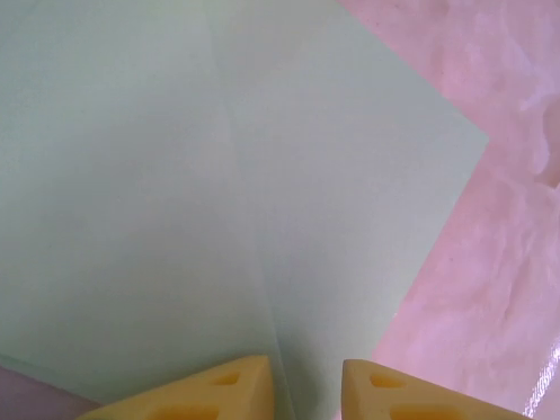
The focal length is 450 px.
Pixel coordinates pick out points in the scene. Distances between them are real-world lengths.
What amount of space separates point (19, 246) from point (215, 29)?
54 mm

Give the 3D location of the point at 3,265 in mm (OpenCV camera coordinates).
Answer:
(-45, 9, 74)

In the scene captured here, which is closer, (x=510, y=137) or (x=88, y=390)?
(x=88, y=390)

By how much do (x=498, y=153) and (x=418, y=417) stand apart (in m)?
0.090

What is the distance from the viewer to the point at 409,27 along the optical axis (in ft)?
0.375

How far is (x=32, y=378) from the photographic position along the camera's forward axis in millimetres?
75

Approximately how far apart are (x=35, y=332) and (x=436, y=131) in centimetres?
10.3

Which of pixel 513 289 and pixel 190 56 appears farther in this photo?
pixel 513 289

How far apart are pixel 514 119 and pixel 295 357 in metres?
0.099

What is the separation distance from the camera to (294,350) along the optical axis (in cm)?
9.8

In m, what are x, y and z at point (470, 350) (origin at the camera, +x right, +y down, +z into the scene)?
(0.055, 0.041, 0.124)

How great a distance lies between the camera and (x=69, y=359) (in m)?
0.078

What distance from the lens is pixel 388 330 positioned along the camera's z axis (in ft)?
0.362

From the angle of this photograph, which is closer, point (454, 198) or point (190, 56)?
point (190, 56)

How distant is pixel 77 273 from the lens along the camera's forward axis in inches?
3.10

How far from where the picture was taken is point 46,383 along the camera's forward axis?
0.251ft

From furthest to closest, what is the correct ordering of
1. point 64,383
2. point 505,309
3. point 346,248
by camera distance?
1. point 505,309
2. point 346,248
3. point 64,383

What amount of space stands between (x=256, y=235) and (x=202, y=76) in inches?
1.34

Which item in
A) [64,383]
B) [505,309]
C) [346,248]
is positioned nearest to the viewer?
[64,383]

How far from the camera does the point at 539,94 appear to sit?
14.0cm

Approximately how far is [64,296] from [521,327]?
129mm

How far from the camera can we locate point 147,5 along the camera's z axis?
0.084 meters

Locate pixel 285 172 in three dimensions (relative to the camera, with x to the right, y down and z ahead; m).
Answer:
(0.001, -0.008, 0.098)
